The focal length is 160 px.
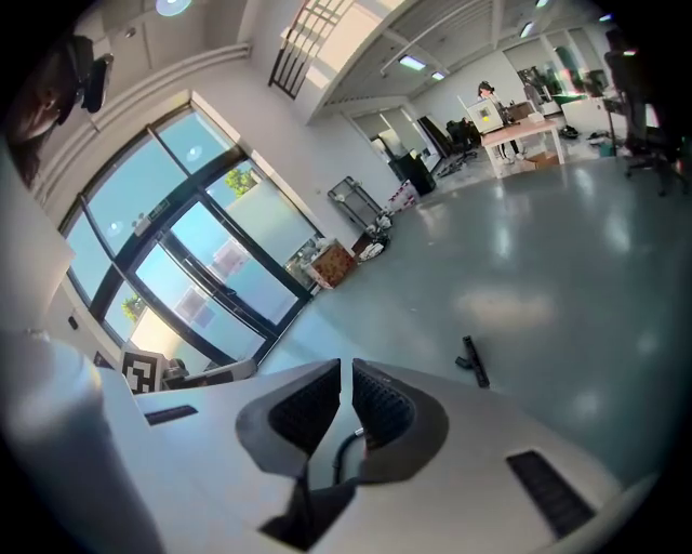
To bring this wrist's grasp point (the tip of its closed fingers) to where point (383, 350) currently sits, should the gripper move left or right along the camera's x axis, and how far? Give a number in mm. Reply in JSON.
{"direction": "right", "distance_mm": 263}

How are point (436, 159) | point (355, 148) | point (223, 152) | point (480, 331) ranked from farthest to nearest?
point (436, 159), point (355, 148), point (223, 152), point (480, 331)

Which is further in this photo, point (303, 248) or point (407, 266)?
point (303, 248)

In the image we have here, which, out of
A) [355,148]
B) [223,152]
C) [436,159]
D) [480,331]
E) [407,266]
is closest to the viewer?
[480,331]

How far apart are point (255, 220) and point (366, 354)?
2322mm

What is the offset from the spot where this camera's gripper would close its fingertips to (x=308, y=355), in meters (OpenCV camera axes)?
(-0.357, 0.703, 1.432)

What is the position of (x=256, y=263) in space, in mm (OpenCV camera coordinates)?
(-1279, -246, 2197)

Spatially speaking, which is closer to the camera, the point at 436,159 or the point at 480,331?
the point at 480,331

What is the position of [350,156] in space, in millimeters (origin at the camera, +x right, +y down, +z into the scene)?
(114, -2382, 2691)

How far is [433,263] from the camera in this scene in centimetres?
128.7

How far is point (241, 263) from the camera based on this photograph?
208.4 cm

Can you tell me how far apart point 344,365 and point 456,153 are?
6.757 m

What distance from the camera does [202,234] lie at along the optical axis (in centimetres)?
178.1

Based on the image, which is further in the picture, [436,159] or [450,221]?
[436,159]

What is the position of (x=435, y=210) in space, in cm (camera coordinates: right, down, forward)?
(121.9, -94.5, 194.2)

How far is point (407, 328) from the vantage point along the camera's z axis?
1023mm

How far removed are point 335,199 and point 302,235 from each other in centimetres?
79.4

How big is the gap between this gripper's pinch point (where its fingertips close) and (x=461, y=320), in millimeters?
963

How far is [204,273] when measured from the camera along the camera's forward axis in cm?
181.0

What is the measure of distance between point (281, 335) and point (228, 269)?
1.251 meters

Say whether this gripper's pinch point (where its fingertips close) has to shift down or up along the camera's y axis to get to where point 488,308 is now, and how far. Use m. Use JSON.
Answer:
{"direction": "down", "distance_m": 0.101}

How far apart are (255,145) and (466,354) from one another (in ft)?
10.703

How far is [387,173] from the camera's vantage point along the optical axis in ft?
10.395

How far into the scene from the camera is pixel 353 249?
2723 millimetres

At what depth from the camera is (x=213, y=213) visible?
1.824m

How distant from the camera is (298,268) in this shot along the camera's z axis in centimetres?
256.5

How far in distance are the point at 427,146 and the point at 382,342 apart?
695.0 centimetres
